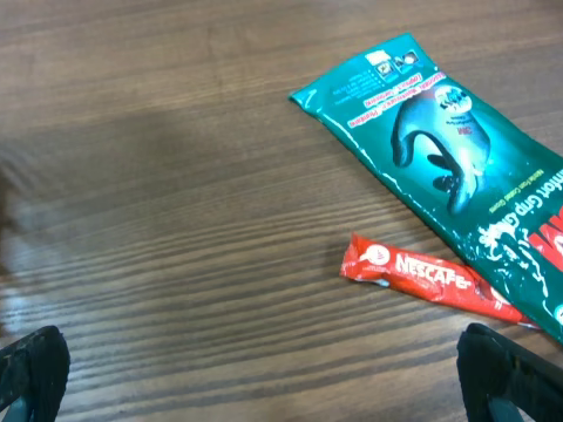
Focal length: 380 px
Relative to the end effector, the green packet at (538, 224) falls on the right.
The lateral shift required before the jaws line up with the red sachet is eleven centimetres right.
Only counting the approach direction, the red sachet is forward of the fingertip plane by thirteen centimetres.
